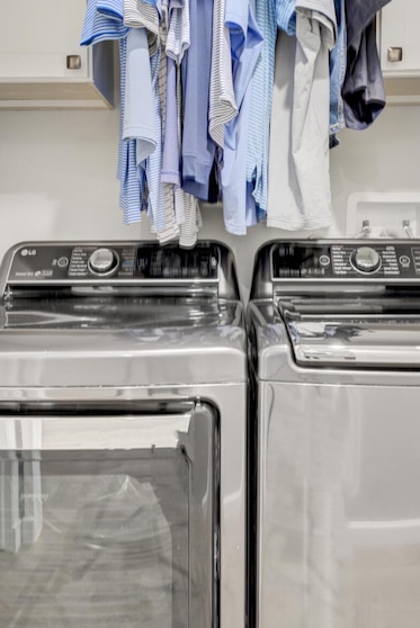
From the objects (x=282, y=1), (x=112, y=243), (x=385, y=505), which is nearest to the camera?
(x=385, y=505)

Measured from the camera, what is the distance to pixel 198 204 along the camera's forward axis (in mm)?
1634

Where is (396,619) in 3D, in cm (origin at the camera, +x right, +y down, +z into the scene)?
(30, 49, 98)

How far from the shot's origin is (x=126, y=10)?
1274 millimetres

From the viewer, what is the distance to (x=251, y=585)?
103cm

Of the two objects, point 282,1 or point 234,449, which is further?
point 282,1

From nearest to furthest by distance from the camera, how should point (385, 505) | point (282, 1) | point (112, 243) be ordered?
point (385, 505), point (282, 1), point (112, 243)

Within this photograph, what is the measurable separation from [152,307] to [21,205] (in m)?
0.60

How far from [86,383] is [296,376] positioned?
0.34m

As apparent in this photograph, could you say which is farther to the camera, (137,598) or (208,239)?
(208,239)

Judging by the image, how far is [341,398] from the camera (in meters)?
0.97

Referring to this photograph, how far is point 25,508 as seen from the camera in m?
1.03

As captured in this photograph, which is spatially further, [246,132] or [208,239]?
[208,239]

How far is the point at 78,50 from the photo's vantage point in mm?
1432

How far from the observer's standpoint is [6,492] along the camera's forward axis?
102 centimetres

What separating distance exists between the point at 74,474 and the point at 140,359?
224 mm

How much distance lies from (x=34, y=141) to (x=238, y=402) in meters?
1.17

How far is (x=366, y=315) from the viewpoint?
1.30 meters

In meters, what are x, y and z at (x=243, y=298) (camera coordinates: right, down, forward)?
(0.10, -0.04, 1.78)

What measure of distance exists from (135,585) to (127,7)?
1.12m

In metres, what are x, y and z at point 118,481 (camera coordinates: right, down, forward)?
(-0.15, 0.27, 1.01)

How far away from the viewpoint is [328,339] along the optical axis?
99cm

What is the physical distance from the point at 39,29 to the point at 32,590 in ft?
3.93
